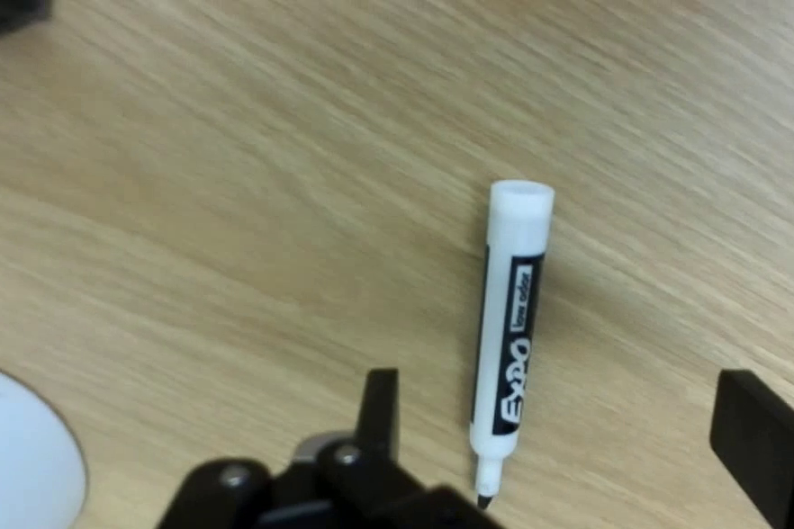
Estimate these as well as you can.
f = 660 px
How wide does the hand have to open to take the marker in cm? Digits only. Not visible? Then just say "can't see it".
1.7
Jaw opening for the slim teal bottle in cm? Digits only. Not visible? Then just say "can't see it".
can't see it
